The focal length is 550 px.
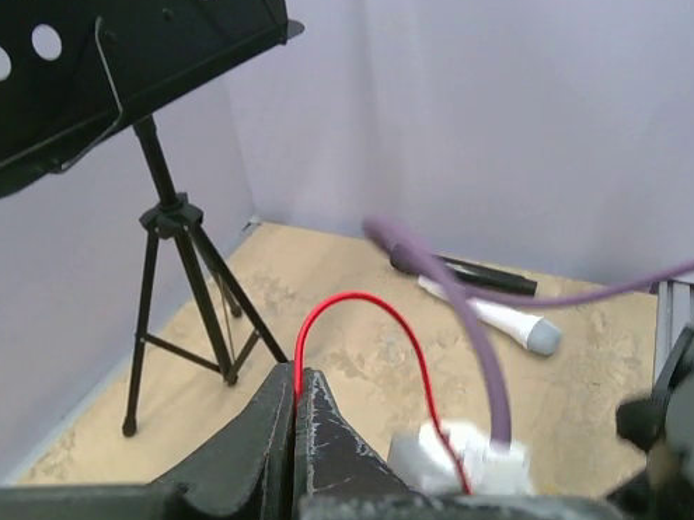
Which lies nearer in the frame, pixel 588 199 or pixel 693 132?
pixel 693 132

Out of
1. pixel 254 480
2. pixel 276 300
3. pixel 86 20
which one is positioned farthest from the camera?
pixel 276 300

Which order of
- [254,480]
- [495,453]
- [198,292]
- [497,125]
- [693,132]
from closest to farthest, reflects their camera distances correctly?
[254,480]
[495,453]
[198,292]
[693,132]
[497,125]

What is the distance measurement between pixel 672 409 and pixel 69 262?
73.8cm

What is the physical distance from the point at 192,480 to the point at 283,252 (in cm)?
94.1

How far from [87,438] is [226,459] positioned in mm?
741

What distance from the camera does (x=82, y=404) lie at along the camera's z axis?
76.2 centimetres

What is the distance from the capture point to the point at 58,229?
28.14 inches

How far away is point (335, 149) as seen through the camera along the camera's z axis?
0.96m

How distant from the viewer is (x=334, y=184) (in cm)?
100.5

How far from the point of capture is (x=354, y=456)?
0.08 meters

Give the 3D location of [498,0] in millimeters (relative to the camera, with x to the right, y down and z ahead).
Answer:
(192, -330, 714)

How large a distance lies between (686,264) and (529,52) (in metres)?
0.39

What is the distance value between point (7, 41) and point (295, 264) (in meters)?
0.64

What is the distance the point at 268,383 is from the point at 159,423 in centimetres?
66.8

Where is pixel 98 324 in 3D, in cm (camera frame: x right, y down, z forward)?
(-37.1, 9.6, 79.8)

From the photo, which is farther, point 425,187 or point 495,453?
point 425,187

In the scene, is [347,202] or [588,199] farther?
[347,202]

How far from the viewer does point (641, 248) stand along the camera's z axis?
82.7 centimetres

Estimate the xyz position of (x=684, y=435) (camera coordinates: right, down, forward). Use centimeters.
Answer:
(11.8, 6.1, 19.1)

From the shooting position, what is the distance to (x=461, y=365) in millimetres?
756

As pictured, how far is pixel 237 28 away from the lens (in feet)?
1.79

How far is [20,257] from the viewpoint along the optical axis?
2.205 ft
